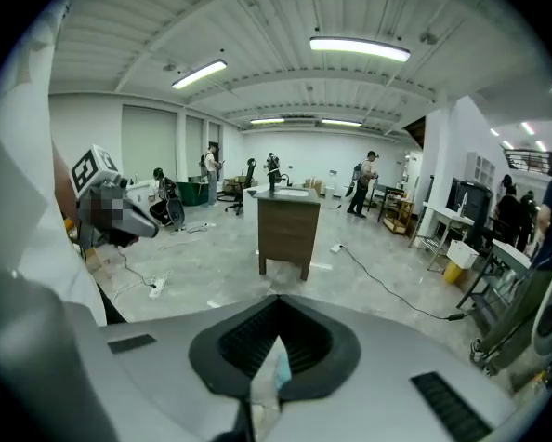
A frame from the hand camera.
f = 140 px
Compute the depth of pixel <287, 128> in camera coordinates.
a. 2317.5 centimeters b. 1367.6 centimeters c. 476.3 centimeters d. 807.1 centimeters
c
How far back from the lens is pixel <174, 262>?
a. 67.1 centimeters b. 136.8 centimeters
b
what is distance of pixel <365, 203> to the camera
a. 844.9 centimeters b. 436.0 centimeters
b
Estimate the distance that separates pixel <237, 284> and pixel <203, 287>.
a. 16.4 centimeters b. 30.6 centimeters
b
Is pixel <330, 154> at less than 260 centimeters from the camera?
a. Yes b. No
b
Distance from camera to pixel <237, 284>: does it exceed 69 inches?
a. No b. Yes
a
